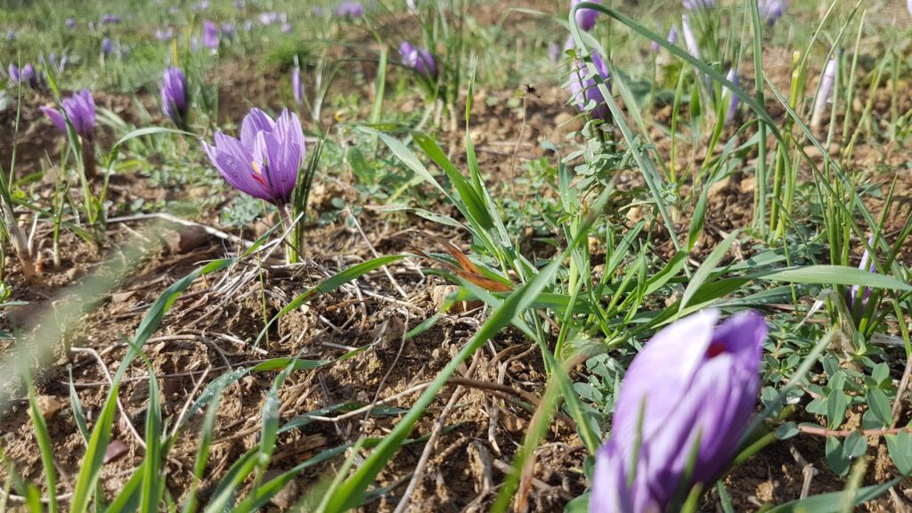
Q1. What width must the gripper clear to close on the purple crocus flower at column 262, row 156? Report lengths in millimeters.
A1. About 42 millimeters, judging by the image.

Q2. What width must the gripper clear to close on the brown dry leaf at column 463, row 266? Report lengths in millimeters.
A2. About 8 millimeters, judging by the image.

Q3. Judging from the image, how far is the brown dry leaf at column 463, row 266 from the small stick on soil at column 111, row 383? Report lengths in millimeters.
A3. ~146 millimeters

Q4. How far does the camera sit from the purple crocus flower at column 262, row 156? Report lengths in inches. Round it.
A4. Around 15 inches.

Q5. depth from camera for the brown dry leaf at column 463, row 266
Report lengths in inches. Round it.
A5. Roughly 14 inches from the viewpoint.

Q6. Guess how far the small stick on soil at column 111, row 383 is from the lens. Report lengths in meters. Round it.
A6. Maybe 0.34 meters.

